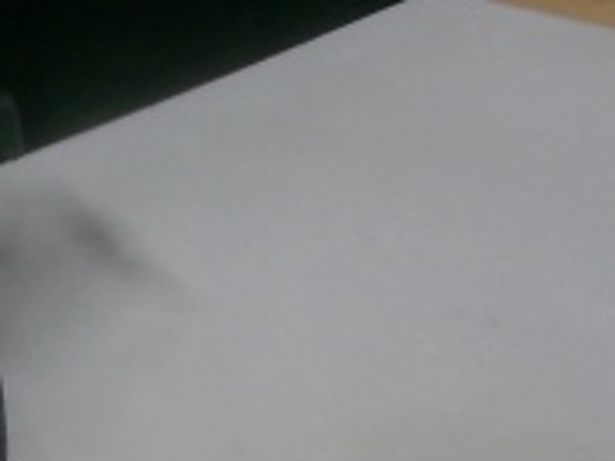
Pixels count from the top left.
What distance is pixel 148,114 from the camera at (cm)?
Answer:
50.4
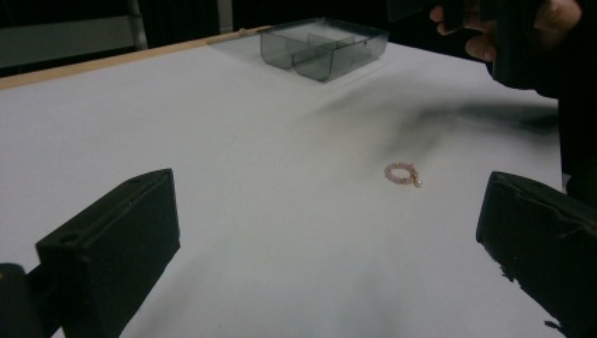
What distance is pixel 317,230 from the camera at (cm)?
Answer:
20.2
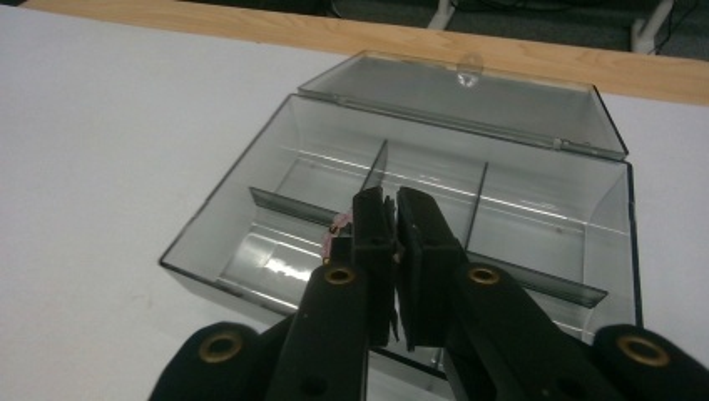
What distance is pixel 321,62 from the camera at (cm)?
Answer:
32.0
